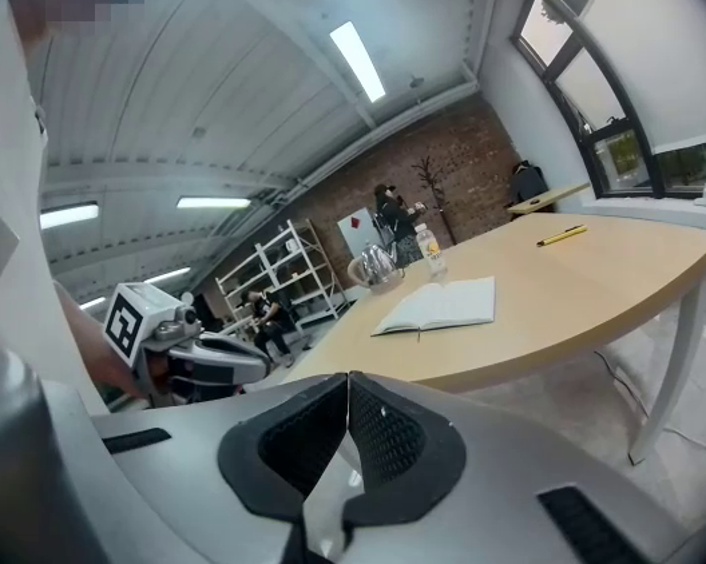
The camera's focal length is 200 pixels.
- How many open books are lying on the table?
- One open book.
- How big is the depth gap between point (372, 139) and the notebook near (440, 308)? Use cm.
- 241 centimetres
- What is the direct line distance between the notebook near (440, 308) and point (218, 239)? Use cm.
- 506 centimetres
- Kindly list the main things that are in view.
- In view are a table, an open notebook, a bottle, a shiny kettle, a yellow pen-like object, white shelving, people, windows and a gripper.
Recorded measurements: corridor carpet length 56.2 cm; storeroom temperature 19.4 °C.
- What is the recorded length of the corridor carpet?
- 56.2 cm
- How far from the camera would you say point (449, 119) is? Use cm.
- 254 centimetres
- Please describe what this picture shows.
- The picture shows a wide-angle view over a gripper's dark jaws towards a light wooden table in a room with a brick wall, white shelving and people in the background.
